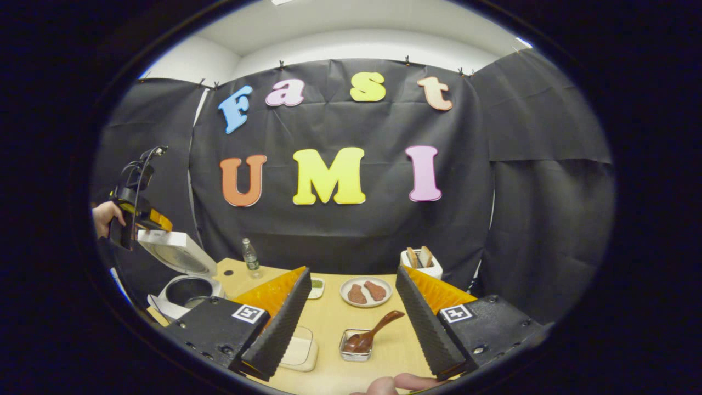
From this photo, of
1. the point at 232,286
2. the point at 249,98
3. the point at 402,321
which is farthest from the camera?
the point at 249,98

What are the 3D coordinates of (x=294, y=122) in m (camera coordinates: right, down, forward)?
(-0.318, -0.498, 0.852)

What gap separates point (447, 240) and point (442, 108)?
0.885m

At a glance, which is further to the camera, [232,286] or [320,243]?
[320,243]

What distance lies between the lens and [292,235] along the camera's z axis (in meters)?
0.863

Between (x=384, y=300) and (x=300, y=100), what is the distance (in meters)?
1.187

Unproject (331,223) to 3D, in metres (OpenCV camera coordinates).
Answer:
(-0.101, 0.122, 0.860)

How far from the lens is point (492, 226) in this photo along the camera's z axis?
79.0cm

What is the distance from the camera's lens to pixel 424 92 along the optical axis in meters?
0.842

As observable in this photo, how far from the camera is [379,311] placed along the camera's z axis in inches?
19.22

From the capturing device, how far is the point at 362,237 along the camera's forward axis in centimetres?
85.1

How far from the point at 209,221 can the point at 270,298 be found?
1150 millimetres

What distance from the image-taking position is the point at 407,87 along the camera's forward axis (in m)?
0.848

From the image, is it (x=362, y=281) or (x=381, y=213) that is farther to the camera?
(x=381, y=213)

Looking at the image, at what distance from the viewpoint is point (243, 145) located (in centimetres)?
83.6

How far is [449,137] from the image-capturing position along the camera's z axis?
0.825 m

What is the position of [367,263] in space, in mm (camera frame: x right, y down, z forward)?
(78, 365, 858)

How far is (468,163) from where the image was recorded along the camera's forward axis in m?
0.826

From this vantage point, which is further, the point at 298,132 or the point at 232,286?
the point at 298,132

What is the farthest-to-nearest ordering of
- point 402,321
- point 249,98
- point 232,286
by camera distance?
point 249,98
point 232,286
point 402,321

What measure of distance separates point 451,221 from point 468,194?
200mm

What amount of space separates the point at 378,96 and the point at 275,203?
0.905m

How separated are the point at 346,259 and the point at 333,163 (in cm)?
55.8
